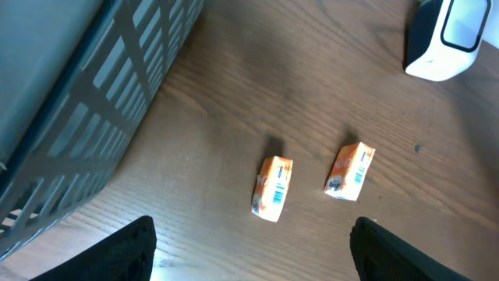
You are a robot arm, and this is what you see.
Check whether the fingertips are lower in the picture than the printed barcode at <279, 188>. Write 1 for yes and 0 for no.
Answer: 1
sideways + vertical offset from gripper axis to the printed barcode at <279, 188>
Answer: Right by 1.3 inches; down by 4.3 inches
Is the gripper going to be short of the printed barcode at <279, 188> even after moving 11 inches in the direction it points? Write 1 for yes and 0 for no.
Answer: 0
